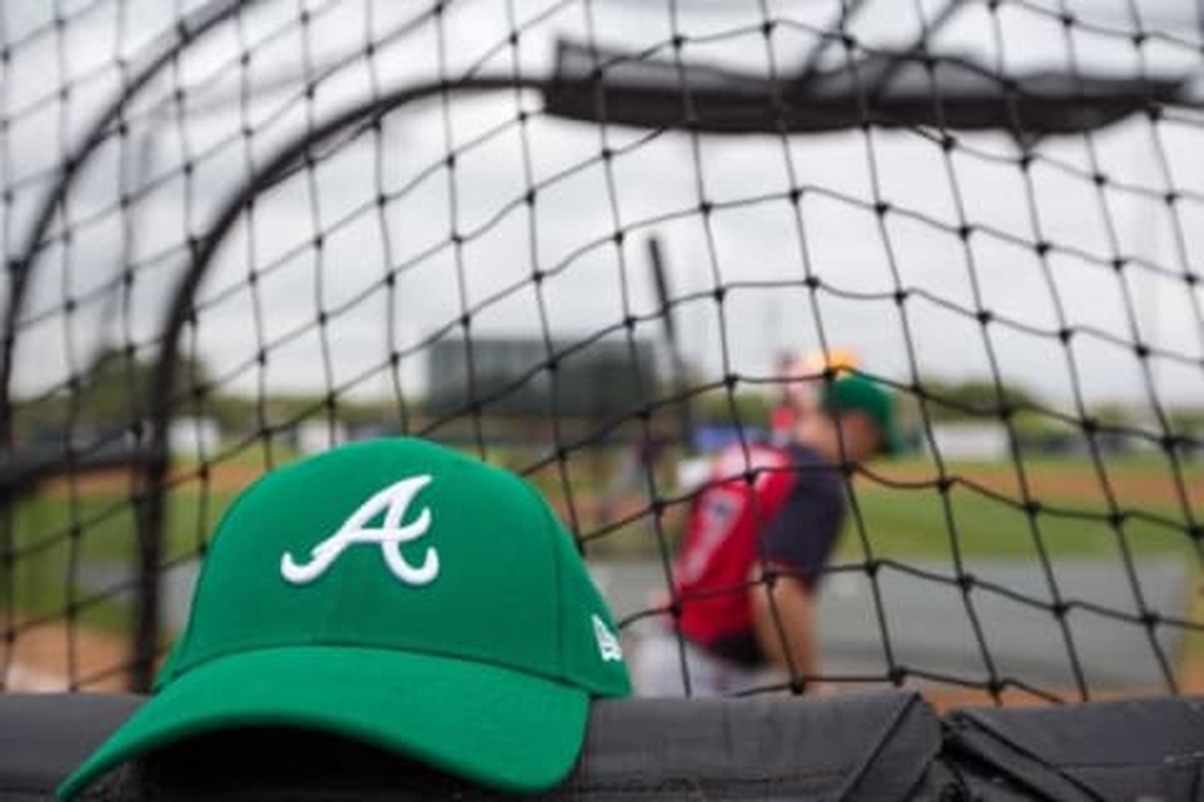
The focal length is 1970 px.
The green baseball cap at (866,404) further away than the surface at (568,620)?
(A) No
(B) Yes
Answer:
B
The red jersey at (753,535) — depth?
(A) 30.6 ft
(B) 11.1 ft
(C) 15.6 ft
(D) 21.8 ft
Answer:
C
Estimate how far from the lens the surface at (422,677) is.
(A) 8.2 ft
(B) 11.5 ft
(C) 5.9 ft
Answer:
A
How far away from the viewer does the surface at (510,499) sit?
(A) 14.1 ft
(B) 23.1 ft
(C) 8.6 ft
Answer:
C
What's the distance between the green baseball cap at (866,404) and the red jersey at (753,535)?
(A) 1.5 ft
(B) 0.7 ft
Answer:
A
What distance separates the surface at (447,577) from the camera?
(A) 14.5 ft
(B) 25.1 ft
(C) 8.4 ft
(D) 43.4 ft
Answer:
C
